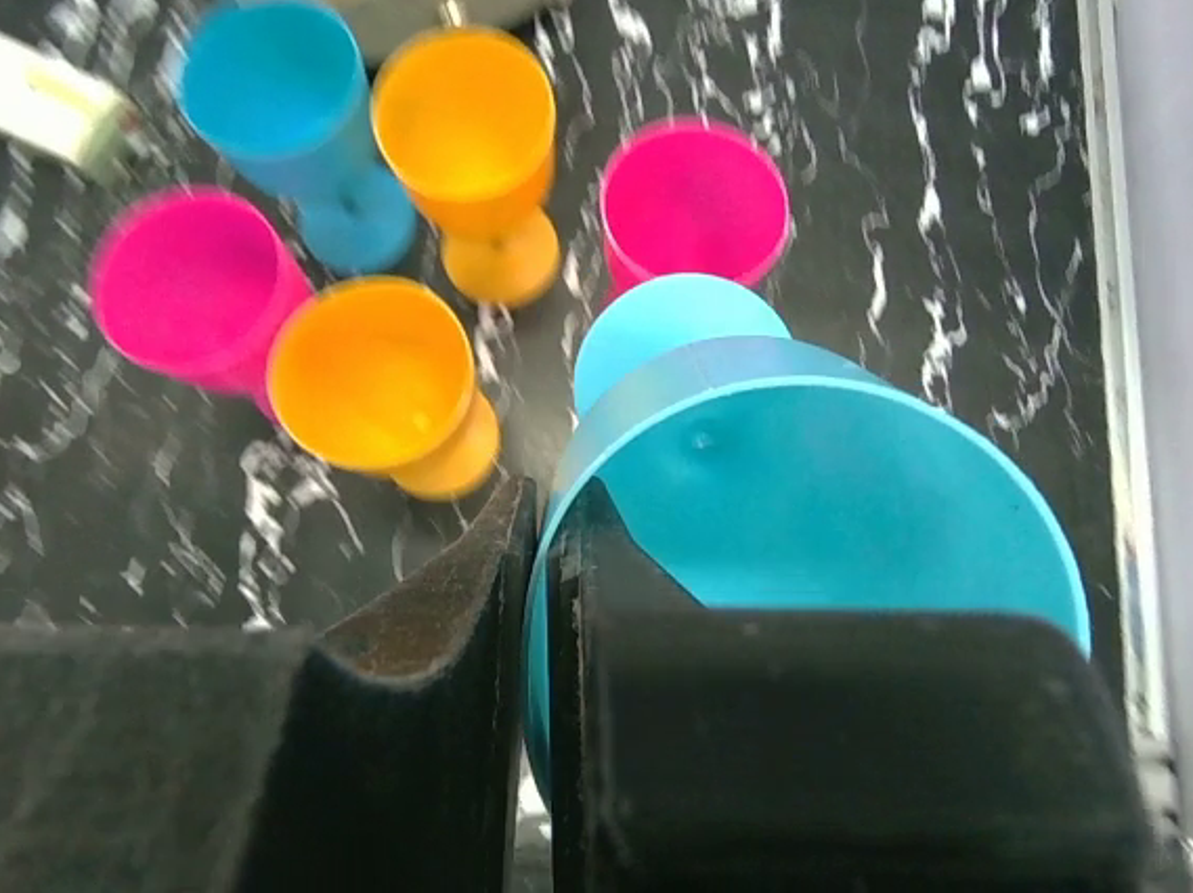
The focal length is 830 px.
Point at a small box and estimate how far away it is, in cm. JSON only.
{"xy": [19, 91], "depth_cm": 51.3}
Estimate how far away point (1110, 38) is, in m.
0.578
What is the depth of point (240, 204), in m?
0.363
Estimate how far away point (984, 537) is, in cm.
12.6
